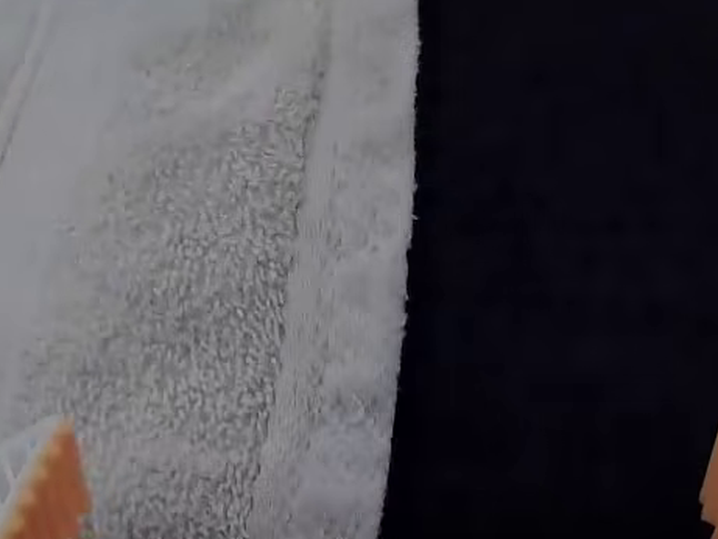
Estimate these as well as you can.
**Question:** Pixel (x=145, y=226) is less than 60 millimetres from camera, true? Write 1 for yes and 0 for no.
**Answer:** 0

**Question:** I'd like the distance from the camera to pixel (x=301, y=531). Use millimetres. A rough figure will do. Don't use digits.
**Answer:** one hundred twenty-eight millimetres

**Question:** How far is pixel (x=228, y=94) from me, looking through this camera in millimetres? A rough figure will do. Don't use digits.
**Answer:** one hundred seventy-one millimetres

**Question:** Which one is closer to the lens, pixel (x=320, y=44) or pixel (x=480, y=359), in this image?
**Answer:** pixel (x=480, y=359)

